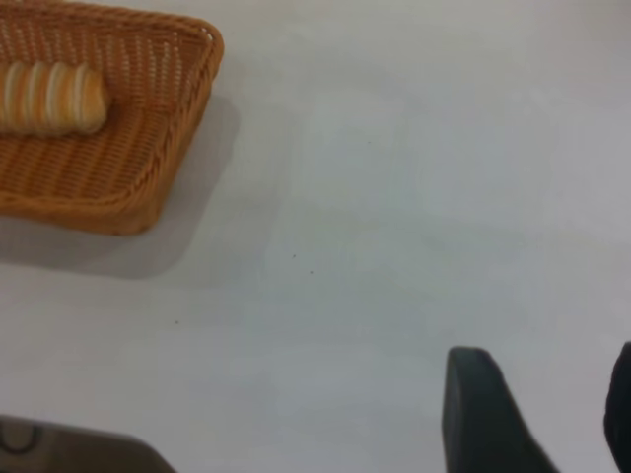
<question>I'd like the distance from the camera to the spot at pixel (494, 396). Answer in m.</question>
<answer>About 0.103 meters from the camera.</answer>
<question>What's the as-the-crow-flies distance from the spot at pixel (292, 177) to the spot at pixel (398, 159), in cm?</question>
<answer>Around 9.5 centimeters, point to point.</answer>
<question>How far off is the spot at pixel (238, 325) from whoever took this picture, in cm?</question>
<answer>About 44.9 centimeters from the camera.</answer>
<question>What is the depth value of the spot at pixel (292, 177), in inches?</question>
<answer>Estimated at 20.4 inches.</answer>
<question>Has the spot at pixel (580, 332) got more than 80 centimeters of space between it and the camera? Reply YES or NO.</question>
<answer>NO</answer>
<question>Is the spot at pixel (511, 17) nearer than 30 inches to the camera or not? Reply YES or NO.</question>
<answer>YES</answer>
